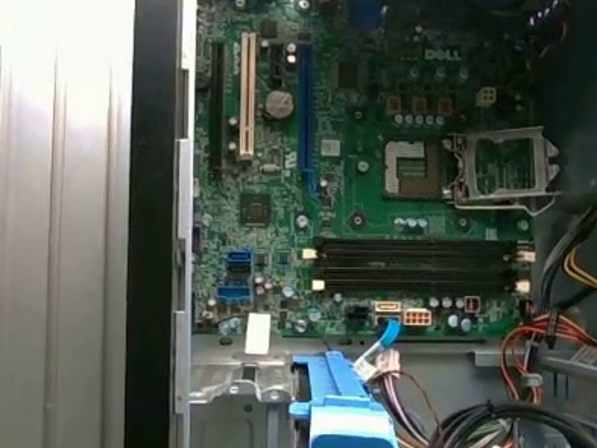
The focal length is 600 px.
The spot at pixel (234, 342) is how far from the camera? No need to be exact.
Maybe 41 cm.

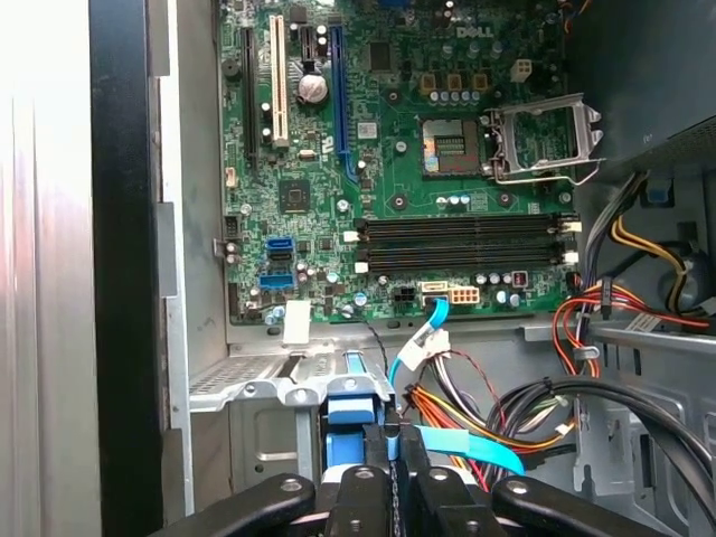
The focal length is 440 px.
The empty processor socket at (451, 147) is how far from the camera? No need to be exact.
Maybe 31 cm.

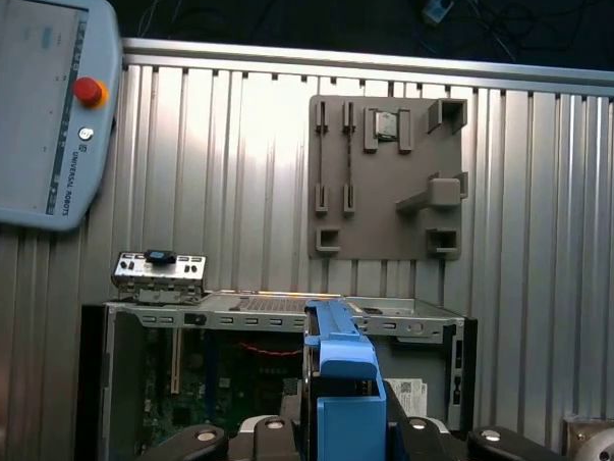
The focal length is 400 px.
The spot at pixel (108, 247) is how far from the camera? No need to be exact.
Maybe 53 cm.

